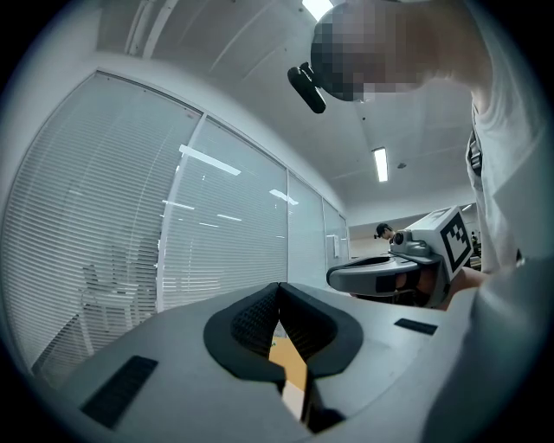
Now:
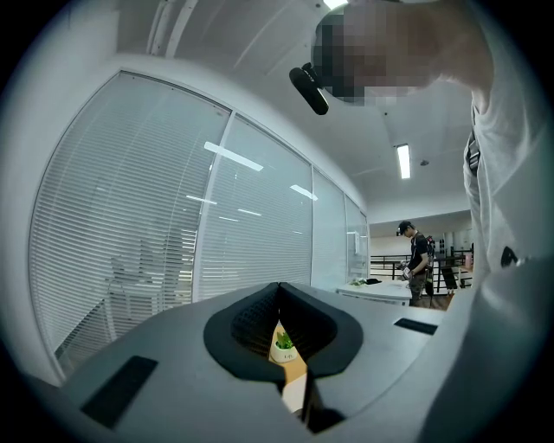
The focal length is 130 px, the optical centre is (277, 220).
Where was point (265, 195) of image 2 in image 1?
[235, 200]
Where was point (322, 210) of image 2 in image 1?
[300, 214]
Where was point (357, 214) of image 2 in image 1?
[335, 217]
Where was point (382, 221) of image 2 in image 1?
[360, 224]
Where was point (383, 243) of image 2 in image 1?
[362, 245]
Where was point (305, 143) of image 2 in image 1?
[282, 147]
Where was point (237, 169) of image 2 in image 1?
[205, 173]
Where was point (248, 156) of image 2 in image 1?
[217, 159]
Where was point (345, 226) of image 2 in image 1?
[324, 229]
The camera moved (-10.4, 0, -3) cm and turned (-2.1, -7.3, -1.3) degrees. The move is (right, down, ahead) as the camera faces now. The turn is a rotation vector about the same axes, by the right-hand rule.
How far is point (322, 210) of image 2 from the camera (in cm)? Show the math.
Match in image 1: (300, 214)
Lens distortion: small
Corrected for the turn = (300, 214) rotated by (2.1, 7.3, 1.3) degrees = (318, 210)
Disparity in x = 318 − 322 = -4 px, too small to triangulate
Depth ≈ 172.9 cm
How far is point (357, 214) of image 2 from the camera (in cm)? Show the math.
Match in image 1: (335, 217)
Lens distortion: too large to triangulate
Depth ≈ 290.8 cm
